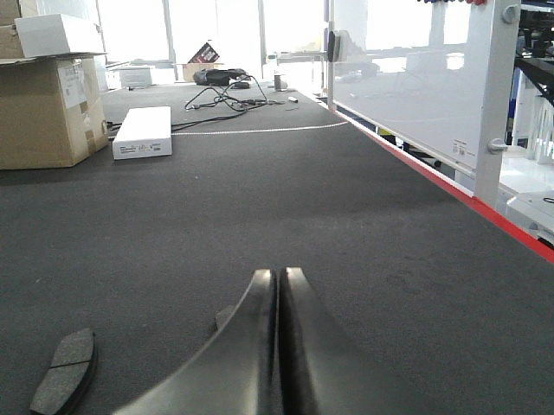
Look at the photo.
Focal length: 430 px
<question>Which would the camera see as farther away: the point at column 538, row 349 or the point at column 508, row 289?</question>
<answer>the point at column 508, row 289</answer>
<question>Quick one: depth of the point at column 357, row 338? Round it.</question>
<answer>~41 cm</answer>
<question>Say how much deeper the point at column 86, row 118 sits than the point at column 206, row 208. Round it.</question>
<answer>~37 cm</answer>
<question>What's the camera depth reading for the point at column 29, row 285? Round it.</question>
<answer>~51 cm</answer>
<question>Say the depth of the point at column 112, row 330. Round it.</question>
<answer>~42 cm</answer>
